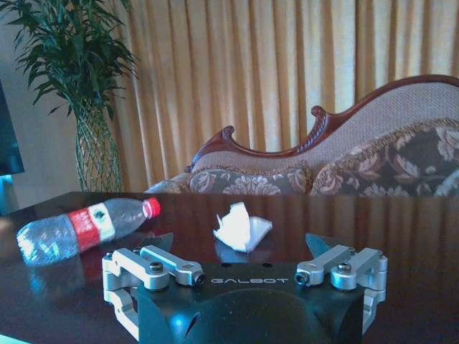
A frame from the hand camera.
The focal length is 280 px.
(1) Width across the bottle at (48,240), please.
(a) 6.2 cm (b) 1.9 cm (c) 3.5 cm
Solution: a
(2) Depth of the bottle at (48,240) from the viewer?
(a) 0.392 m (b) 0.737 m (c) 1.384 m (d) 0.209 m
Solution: a
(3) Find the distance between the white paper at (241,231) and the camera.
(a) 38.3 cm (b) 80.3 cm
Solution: a
